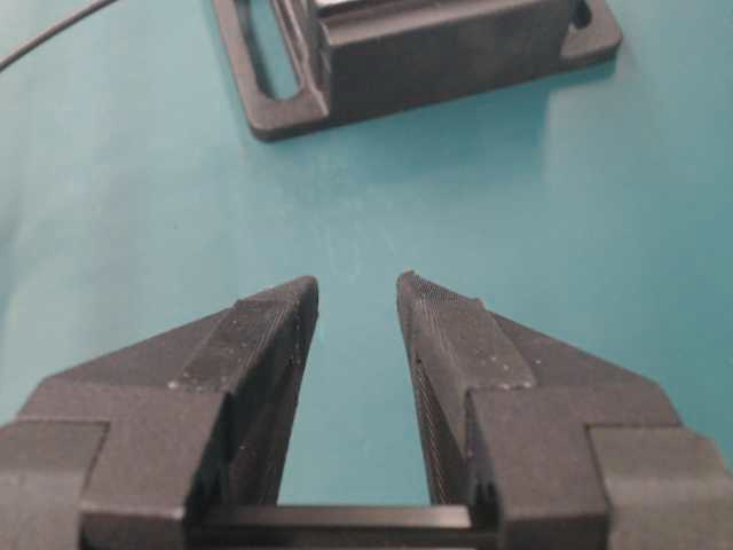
In the real scene, the vise @ (412,59) and the surface at (212,407) are separated by 24.0 centimetres, point to point.
The nearer to the camera, of the surface at (575,96) and the surface at (212,407), is the surface at (212,407).
In camera coordinates, the vise @ (412,59) has a depth of 29.4 centimetres.
Out of the surface at (514,92) and the surface at (52,395), the one further from the camera is the surface at (514,92).
Looking through the camera, the surface at (529,233) is about 30.1 centimetres away.
The surface at (644,61) lies at roughly 32.3 centimetres from the camera.
The camera sees the surface at (564,139) at a depth of 31.9 centimetres.
